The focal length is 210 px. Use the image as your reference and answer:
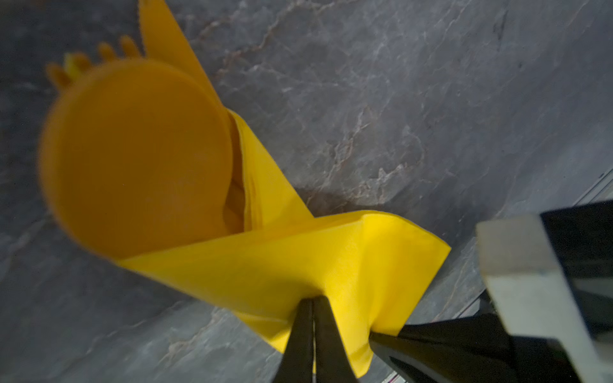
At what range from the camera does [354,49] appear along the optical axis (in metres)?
0.091

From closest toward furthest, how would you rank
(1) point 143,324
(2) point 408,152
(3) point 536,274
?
(3) point 536,274, (1) point 143,324, (2) point 408,152

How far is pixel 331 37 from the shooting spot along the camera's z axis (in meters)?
0.085

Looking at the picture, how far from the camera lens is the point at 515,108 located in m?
0.159

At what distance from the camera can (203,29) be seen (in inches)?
2.65

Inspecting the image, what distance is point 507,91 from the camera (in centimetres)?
14.9

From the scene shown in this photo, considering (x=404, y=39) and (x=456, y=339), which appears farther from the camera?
(x=456, y=339)

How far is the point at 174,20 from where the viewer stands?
0.204 ft

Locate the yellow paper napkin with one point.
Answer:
(271, 265)

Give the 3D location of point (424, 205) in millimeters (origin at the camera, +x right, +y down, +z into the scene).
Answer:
(77, 11, 147)

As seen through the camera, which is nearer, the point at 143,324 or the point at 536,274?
the point at 536,274

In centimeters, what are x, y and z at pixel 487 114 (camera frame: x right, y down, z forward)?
(12.0, -4.7, 14.6)

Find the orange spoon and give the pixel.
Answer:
(132, 159)

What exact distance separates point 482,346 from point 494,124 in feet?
0.438

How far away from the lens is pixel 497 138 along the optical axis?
6.34 inches

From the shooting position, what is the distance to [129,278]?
0.080 meters

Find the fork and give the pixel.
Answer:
(106, 54)

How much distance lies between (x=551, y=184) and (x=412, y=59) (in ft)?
0.864

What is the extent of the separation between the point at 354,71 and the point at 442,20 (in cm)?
5.6

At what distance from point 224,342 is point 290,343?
60 millimetres
